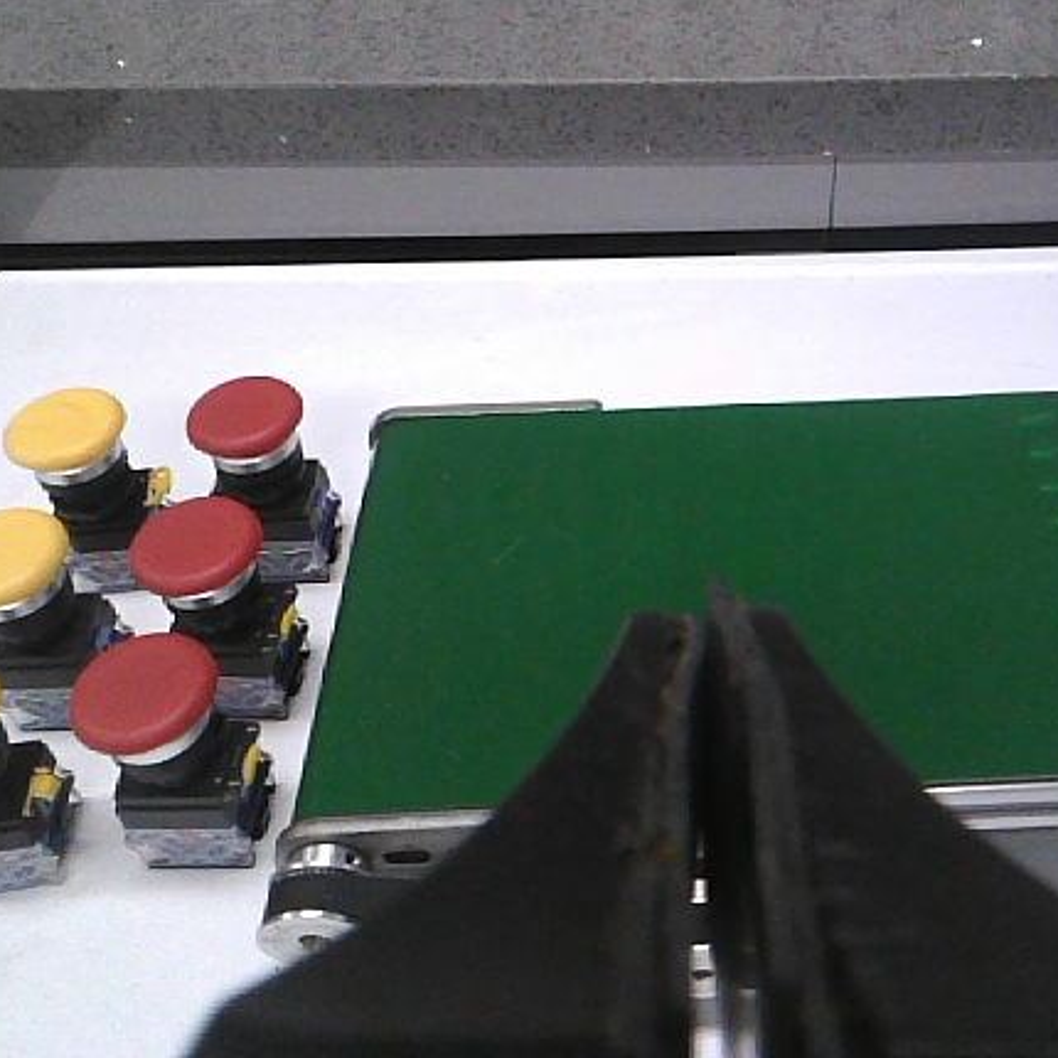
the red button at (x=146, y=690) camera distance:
33.1 centimetres
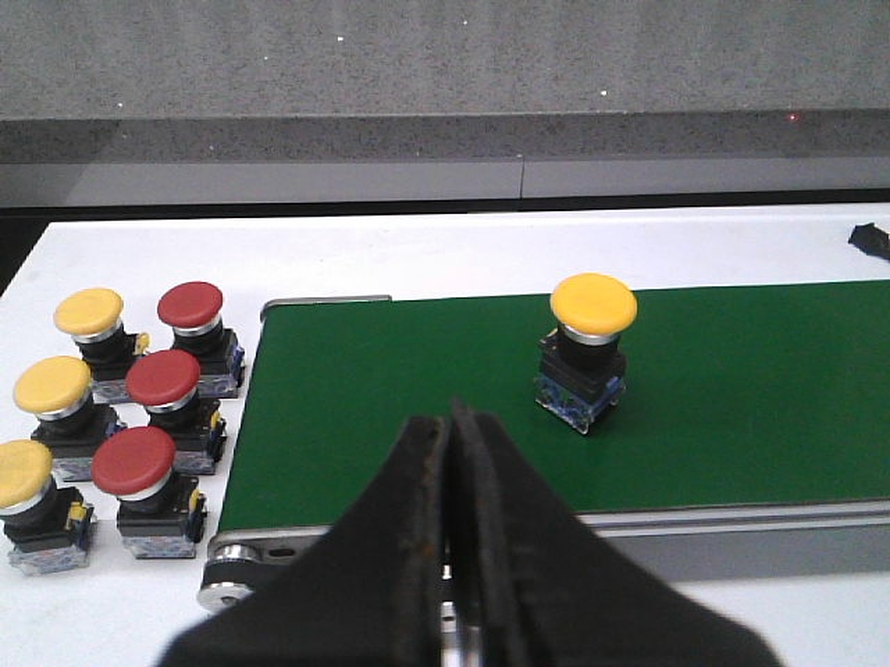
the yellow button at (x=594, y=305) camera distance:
30.3 centimetres
